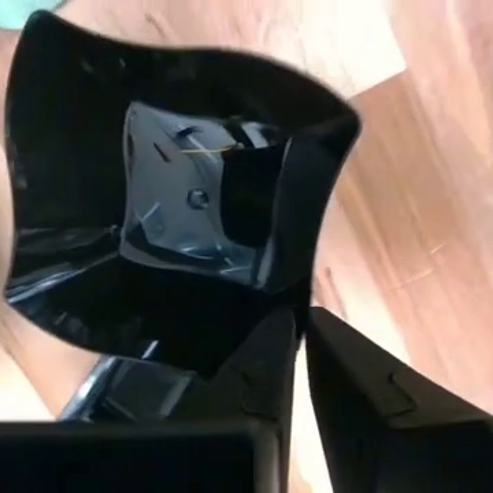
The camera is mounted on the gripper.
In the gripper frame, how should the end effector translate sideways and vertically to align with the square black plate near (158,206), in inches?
Left 1.6 inches; up 0.9 inches

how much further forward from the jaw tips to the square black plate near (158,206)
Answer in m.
0.028 meters

